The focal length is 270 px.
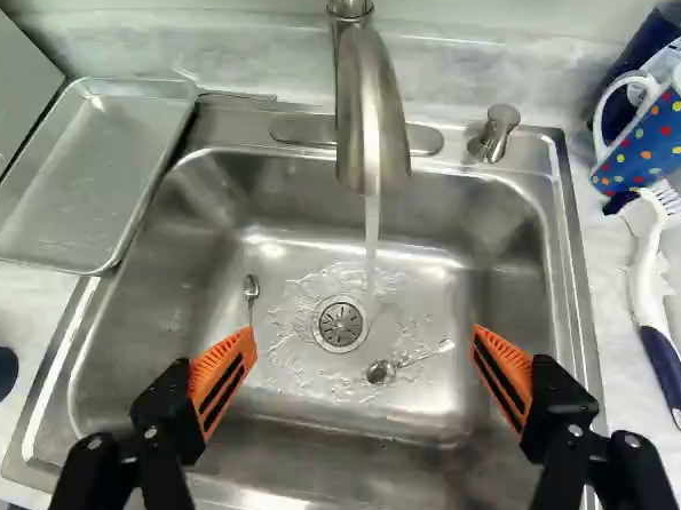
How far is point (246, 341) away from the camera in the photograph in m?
0.174

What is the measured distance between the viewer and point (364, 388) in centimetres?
48.1

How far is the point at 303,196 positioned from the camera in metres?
0.488

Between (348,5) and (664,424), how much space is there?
53.2 cm

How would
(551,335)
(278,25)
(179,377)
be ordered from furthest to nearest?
1. (278,25)
2. (551,335)
3. (179,377)

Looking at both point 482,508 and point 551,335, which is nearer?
point 482,508

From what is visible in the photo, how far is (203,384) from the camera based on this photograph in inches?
5.03

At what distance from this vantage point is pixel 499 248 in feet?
1.388

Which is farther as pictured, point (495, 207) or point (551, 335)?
point (495, 207)

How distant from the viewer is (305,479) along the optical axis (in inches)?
11.49

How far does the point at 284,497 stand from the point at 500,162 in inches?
19.17

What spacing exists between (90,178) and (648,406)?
2.513ft

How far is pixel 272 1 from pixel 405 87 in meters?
0.208

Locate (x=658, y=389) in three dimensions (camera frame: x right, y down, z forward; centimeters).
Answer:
(34.7, 14.6, 25.3)

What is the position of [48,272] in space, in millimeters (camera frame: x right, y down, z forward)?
(-382, 24, 380)

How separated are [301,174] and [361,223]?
14.4cm

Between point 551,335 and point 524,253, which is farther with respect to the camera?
point 524,253

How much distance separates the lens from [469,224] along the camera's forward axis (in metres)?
0.448

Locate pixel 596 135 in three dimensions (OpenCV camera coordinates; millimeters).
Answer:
(325, -152, 326)

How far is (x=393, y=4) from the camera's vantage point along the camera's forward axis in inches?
14.04

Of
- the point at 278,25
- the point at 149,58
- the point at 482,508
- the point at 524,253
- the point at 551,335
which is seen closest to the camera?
the point at 482,508

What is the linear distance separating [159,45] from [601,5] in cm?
59.1

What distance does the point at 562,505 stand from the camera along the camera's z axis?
71 millimetres
